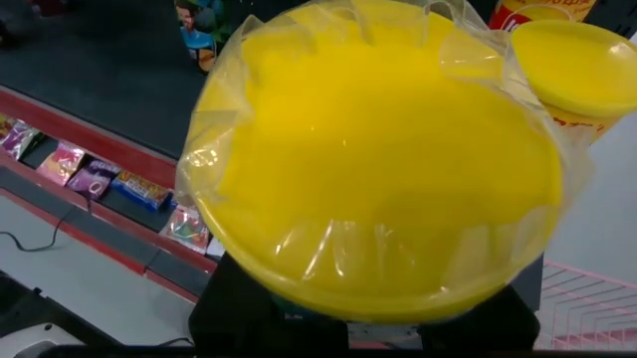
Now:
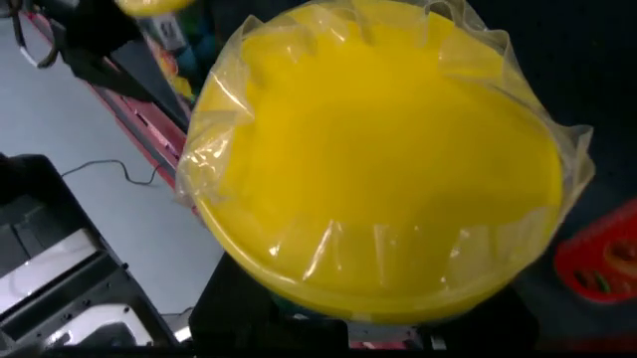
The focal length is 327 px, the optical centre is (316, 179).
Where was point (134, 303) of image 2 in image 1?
[59, 320]
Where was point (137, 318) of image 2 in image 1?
[66, 332]
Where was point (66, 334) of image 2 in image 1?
out of view
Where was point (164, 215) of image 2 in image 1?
[78, 274]
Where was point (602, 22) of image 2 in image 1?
out of view
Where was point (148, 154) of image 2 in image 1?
[43, 213]
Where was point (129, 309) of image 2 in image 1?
[52, 326]
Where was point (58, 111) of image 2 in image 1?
out of view
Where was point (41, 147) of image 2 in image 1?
out of view
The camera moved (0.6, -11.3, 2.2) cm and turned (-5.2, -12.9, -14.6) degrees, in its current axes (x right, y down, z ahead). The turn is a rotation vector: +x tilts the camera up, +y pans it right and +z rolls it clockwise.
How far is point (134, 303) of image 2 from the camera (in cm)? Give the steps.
In image 1: (59, 320)
Lens distortion: small
With the camera's turn undone = (59, 320) rotated by (5.2, 12.9, 14.6) degrees = (147, 221)
Parallax in y = 221 - 303 = -82 px
Pixels from centre = 221 - 179 = 42 px
Depth = (focal length * move down - pixels from centre * move ahead) / parallax = (327 * (-11.3) - 42 * 2.2) / (-82) = (-3695.1 - 92.4) / (-82) = -3787.5 / (-82) = 46.2 cm
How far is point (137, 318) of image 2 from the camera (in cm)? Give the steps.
In image 1: (66, 332)
Lens distortion: small
With the camera's turn undone = (66, 332) rotated by (5.2, 12.9, 14.6) degrees = (150, 232)
Parallax in y = 232 - 318 = -86 px
Pixels from centre = 232 - 179 = 53 px
Depth = (focal length * move down - pixels from centre * move ahead) / parallax = (327 * (-11.3) - 53 * 2.2) / (-86) = (-3695.1 - 116.6) / (-86) = -3811.7 / (-86) = 44.3 cm
